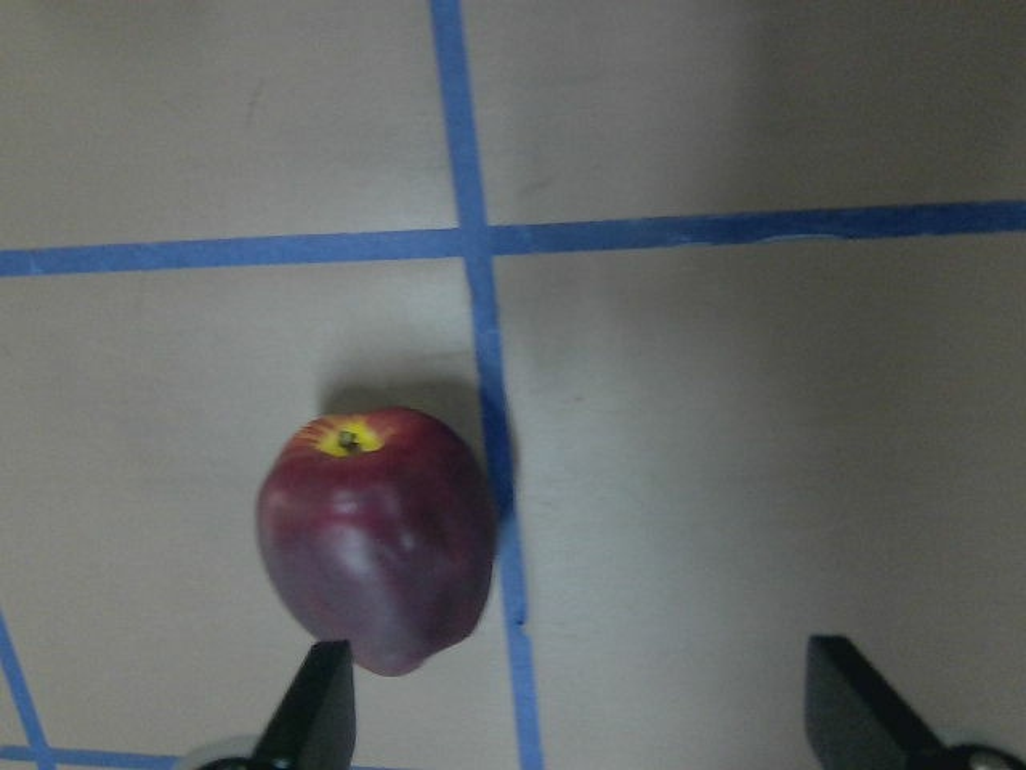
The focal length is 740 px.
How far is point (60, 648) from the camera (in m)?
0.33
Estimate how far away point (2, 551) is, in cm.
31.9
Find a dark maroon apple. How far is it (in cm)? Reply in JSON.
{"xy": [375, 512], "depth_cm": 22.3}
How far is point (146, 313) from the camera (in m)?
0.28
